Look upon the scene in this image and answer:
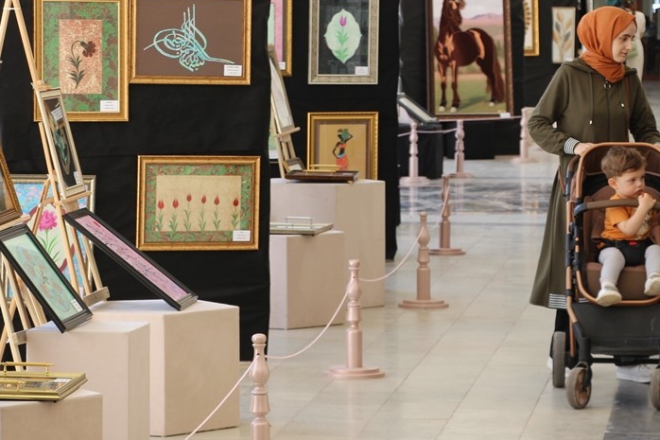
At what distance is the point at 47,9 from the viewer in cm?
1186

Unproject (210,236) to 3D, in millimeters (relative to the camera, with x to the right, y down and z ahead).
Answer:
(-549, 74, 12498)

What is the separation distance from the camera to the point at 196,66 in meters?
12.3

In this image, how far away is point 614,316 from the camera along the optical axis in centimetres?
1109

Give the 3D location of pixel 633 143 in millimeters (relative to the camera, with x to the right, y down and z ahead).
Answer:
(1263, -318, 11285)

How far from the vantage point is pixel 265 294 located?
1271 cm

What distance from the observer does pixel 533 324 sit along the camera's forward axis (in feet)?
47.9

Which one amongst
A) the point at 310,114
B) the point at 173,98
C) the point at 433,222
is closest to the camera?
the point at 173,98

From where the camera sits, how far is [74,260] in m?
10.2

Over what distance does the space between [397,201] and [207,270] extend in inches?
251

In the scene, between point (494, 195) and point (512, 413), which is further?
point (494, 195)

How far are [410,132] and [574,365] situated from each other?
46.6 feet

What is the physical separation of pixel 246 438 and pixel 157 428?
0.35 m

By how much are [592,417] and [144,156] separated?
101 inches

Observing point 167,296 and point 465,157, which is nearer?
point 167,296

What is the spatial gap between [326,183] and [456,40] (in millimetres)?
9656

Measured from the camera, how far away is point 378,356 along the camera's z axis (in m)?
13.1

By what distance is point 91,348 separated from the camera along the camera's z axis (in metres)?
9.17

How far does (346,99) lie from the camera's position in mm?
17700

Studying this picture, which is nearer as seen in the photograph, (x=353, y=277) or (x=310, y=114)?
(x=353, y=277)

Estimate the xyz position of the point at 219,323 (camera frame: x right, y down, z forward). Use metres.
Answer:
(-0.43, 0.40, 10.56)

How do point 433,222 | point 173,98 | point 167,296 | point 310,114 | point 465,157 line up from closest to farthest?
point 167,296
point 173,98
point 310,114
point 433,222
point 465,157

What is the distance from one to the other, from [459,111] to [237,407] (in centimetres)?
1468
